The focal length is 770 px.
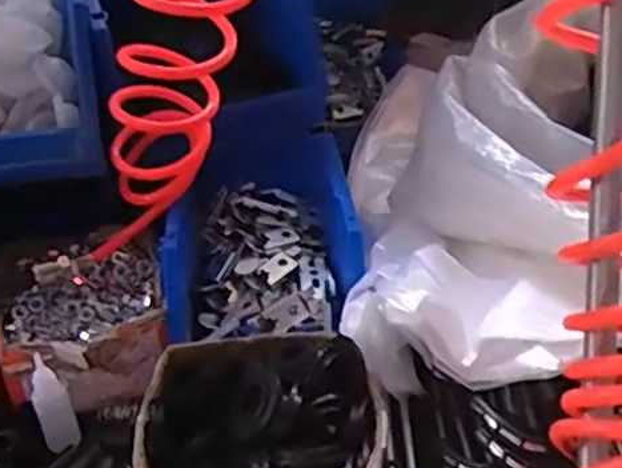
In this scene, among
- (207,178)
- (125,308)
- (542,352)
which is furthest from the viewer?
(207,178)

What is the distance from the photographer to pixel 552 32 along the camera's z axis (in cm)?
37.7

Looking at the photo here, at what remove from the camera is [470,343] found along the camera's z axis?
1.557 ft

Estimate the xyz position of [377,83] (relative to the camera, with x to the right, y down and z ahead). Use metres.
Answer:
(0.078, -0.179, 0.927)

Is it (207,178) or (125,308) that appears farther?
(207,178)

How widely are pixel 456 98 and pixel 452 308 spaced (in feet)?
0.707

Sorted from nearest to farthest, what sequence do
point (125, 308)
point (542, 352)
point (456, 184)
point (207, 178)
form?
point (542, 352) → point (456, 184) → point (125, 308) → point (207, 178)

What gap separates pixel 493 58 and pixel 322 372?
0.342 metres

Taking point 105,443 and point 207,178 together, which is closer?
point 105,443

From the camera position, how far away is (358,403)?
482 millimetres

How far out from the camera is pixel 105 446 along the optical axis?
55.2 centimetres

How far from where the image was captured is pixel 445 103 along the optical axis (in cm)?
60.6

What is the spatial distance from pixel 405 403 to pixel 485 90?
0.871 ft

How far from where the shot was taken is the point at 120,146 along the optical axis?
64.1cm

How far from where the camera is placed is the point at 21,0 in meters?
0.708

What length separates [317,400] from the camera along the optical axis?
464 millimetres

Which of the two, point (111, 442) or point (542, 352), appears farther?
point (111, 442)

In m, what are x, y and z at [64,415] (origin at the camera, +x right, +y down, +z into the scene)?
(-0.179, 0.132, 0.543)

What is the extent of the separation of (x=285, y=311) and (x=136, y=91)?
8.27 inches

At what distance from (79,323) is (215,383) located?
0.159 meters

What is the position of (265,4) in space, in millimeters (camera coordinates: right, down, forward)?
(-42, -209, 703)

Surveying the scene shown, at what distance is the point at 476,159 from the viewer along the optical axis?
1.733 feet

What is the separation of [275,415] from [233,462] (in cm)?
3.9
